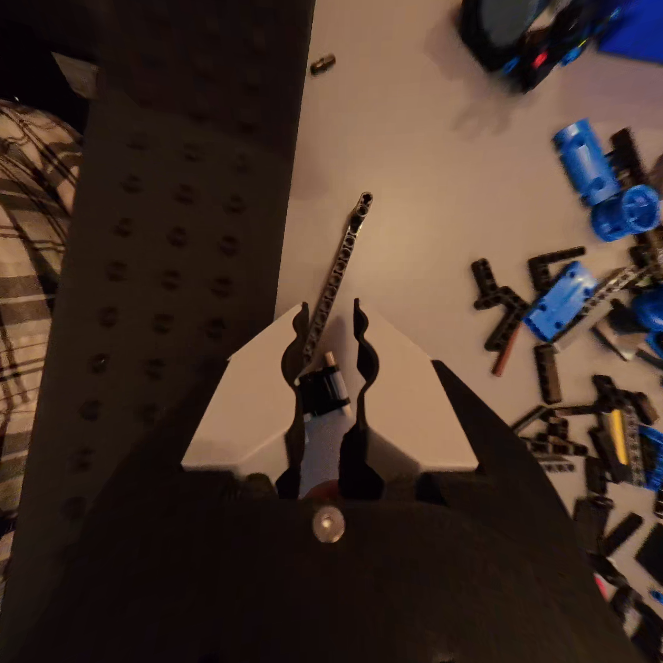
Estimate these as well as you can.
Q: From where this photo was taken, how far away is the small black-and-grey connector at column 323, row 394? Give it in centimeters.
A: 15.8
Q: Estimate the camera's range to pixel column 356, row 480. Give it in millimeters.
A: 162
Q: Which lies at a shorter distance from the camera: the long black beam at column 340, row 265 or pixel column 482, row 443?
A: pixel column 482, row 443
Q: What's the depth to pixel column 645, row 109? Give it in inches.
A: 8.3
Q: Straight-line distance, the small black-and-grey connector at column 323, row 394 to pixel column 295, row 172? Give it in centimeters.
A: 13.3
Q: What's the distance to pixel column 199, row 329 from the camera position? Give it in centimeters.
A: 13.6
